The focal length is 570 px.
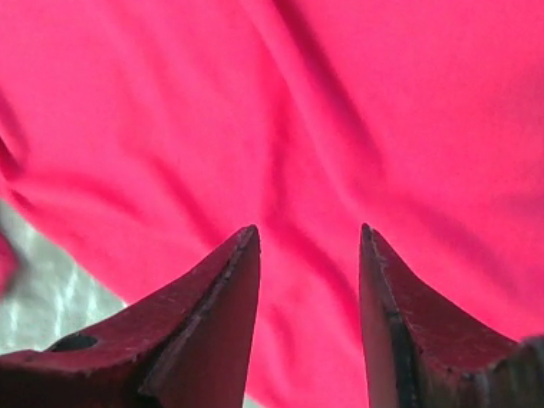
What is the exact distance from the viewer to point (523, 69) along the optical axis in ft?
0.634

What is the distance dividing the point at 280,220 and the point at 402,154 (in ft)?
0.198

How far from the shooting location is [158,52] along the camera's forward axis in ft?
0.807

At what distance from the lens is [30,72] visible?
0.896 feet

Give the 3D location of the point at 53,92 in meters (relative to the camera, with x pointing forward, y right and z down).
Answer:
(0.272, -0.102, -0.052)

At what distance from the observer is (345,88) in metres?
0.219

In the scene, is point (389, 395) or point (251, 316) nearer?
point (389, 395)

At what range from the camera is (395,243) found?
0.230 meters

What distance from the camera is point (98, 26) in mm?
254

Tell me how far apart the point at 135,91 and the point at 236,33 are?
0.185 feet

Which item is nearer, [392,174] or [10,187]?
[392,174]

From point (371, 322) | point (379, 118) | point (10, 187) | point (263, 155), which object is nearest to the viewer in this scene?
point (371, 322)

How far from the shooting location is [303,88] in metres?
0.221

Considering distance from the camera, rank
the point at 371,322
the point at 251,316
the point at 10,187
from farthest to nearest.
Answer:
1. the point at 10,187
2. the point at 251,316
3. the point at 371,322

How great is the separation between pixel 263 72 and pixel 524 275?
132 millimetres

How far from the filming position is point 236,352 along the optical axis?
12.3 cm

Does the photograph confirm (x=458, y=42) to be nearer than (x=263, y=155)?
Yes

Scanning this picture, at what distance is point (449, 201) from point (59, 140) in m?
0.184

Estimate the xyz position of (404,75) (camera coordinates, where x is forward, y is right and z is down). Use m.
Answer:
(0.209, 0.050, -0.049)

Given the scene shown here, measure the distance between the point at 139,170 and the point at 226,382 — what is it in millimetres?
169

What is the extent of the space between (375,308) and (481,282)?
135 mm

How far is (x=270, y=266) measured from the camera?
0.254 m

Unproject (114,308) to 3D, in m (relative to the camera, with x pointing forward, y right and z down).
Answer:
(0.302, -0.080, 0.053)
